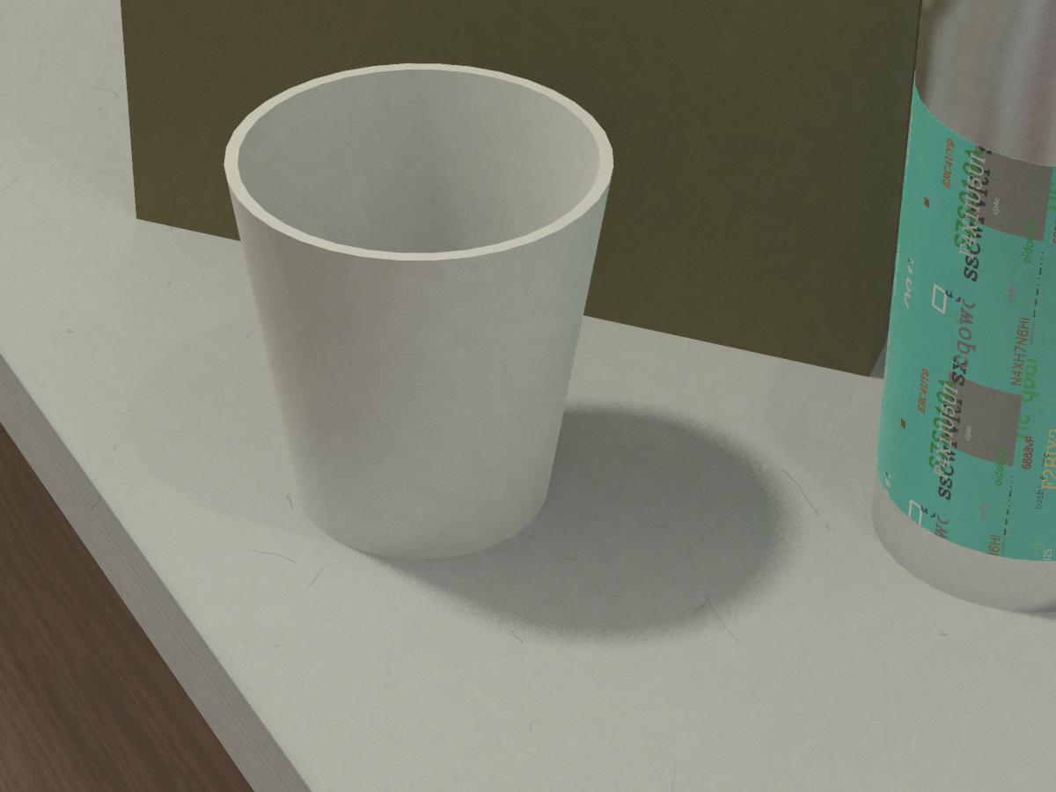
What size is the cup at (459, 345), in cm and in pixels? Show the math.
Physical span ≈ 11.5 cm
Opposite edges: (397, 64), (503, 540)
Span in the image = √((503 - 397)² + (540 - 64)²) = 488 px
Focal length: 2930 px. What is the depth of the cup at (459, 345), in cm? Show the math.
Distance from the camera = focal length × physical span / span in the image = 2930 × 11.5 / 488 = 69.0 cm
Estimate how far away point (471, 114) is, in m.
0.696
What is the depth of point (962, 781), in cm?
62.6
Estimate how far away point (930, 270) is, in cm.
64.1
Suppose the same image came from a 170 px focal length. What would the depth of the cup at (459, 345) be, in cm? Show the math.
Distance from the camera = focal length × physical span / span in the image = 170 × 11.5 / 488 = 4.0 cm
